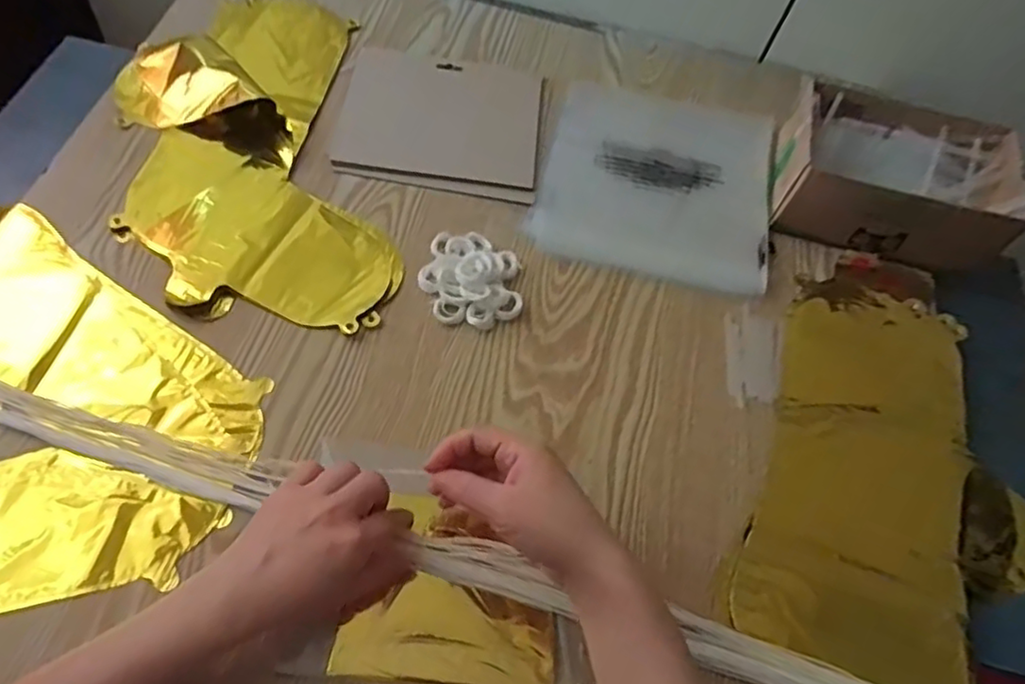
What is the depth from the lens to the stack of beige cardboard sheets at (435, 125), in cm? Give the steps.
Opposite edges: (342, 102), (539, 139)
True span parallel to the image plane ~ 19.7 cm
Span in pixels = sqrt((539 - 342)**2 + (139 - 102)**2) = 200 px
Focal length ~ 650 px
Depth = focal length * true span / span in pixels = 650 * 19.7 / 200 = 64.0 cm
